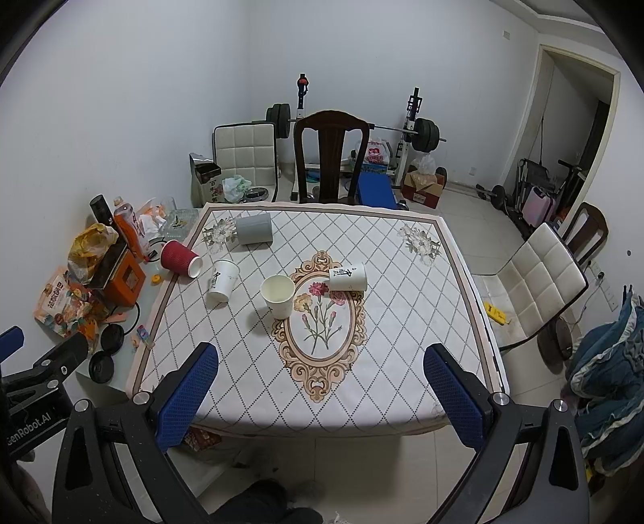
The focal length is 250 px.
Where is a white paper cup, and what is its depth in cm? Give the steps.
Location: (278, 288)
Edges: (278, 275), (278, 319)
Span in the image = 319 - 275 = 44 px
Physical span ~ 9.8 cm
Distance from the camera = focal length * physical span / span in the image = 250 * 9.8 / 44 = 55.7 cm
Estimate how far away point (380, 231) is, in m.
0.77
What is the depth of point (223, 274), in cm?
55.9
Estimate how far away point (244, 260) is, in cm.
66.8
